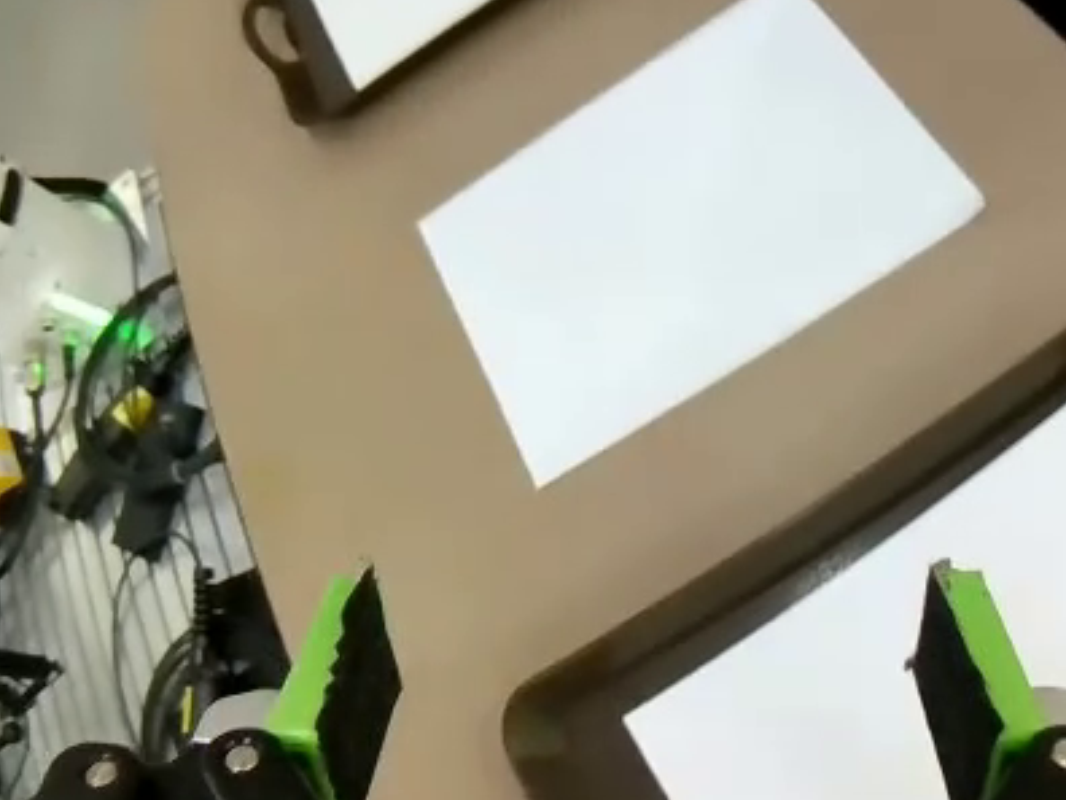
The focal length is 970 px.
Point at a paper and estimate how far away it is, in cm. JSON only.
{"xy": [749, 181], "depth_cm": 56.8}
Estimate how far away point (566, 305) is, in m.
0.578
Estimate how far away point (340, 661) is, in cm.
12.7
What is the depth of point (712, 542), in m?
0.495
